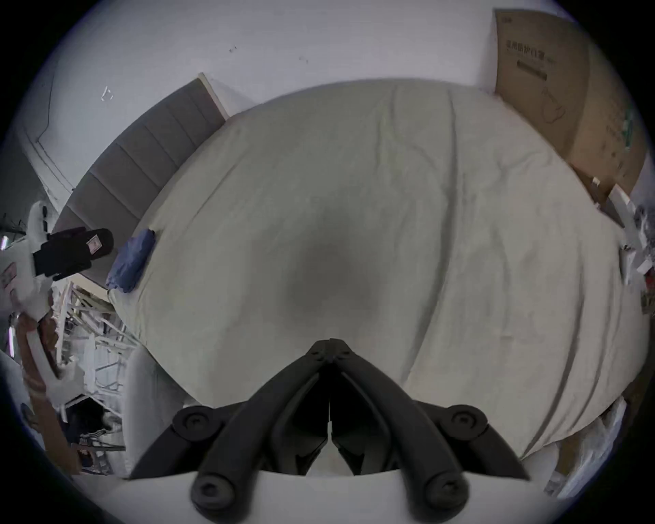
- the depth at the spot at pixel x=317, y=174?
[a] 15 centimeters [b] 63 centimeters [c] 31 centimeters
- [c] 31 centimeters
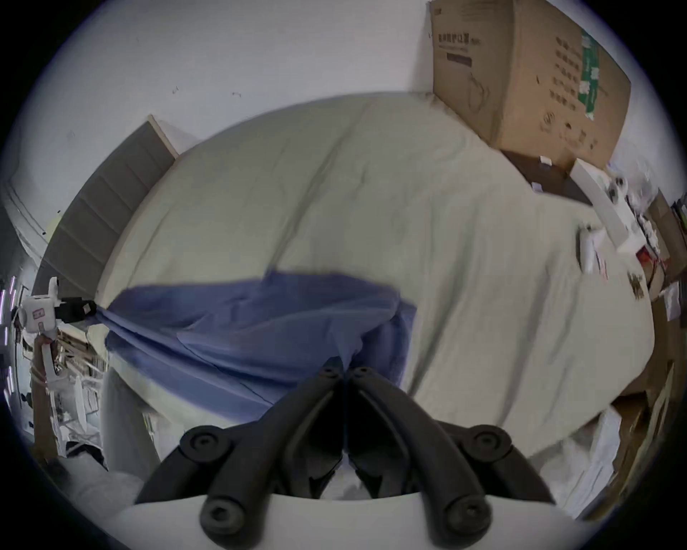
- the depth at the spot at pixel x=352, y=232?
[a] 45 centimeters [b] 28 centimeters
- [b] 28 centimeters
